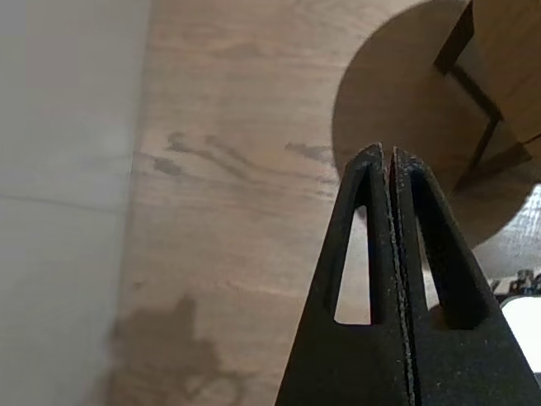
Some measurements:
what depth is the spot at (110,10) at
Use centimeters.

It's 87.1cm away.

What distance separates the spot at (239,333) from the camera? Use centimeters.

97.3cm, roughly.

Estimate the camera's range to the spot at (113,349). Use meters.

Depth: 1.009m.

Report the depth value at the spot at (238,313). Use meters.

About 0.978m.

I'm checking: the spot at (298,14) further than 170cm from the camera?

No.

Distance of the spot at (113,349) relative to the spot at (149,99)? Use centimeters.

That's roughly 45.9cm.

